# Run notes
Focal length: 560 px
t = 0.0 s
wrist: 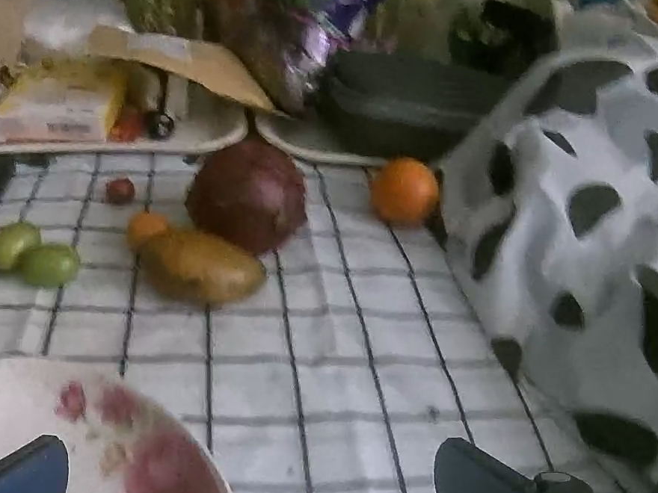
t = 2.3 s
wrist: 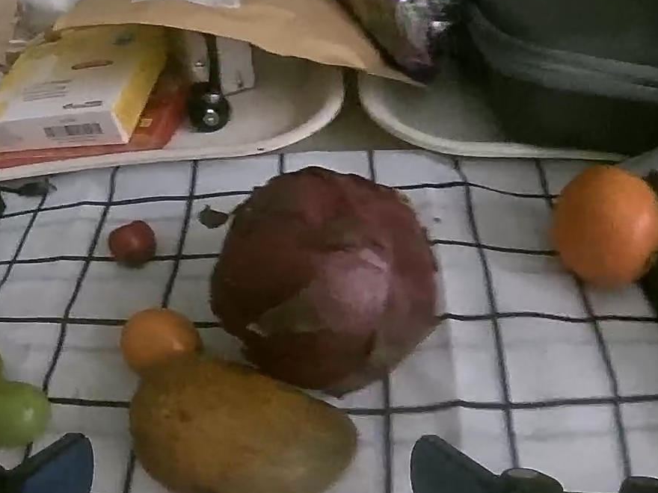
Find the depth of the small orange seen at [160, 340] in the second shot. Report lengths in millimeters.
approximately 206 millimeters
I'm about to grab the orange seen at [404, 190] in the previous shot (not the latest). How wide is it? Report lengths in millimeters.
approximately 53 millimeters
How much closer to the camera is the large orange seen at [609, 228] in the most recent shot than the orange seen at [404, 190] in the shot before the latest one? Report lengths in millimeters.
207 millimeters
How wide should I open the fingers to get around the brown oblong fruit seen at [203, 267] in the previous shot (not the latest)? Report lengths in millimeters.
approximately 42 millimeters
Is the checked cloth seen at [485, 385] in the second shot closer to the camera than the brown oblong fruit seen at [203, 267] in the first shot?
yes
